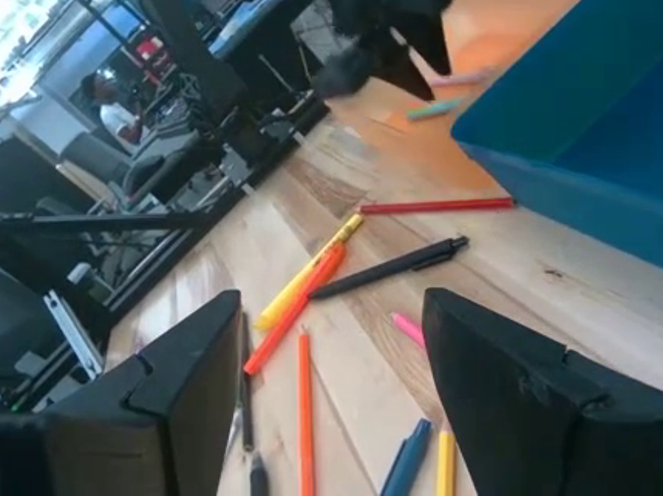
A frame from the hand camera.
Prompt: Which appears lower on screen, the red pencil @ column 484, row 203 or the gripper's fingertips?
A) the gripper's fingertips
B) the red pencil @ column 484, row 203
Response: A

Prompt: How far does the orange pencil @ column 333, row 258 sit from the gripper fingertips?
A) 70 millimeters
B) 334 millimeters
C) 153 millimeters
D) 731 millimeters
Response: B

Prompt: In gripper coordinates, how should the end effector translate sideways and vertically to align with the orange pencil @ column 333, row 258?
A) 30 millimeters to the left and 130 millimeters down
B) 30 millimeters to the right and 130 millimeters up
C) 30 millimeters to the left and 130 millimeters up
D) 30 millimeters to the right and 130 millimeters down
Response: D

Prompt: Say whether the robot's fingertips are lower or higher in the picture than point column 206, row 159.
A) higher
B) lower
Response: B

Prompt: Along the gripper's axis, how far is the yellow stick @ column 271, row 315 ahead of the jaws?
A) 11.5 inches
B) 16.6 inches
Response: A

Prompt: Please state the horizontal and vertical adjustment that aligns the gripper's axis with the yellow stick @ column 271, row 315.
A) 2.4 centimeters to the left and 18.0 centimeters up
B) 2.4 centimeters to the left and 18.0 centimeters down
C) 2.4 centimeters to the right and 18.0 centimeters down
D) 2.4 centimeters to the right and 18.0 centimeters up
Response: B

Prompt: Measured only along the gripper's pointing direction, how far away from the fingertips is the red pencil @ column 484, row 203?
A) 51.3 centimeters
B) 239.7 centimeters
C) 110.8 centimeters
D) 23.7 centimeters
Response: D

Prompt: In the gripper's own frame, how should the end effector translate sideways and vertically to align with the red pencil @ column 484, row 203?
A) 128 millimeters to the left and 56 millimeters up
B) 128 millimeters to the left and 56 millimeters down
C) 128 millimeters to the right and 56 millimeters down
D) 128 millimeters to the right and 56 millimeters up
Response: C

